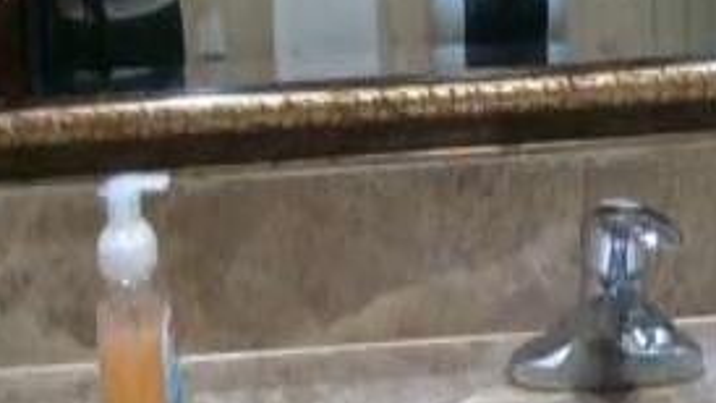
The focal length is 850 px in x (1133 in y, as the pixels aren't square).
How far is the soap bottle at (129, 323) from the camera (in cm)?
54.7
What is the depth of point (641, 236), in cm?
62.4
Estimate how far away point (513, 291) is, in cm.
73.5
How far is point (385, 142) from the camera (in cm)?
70.2
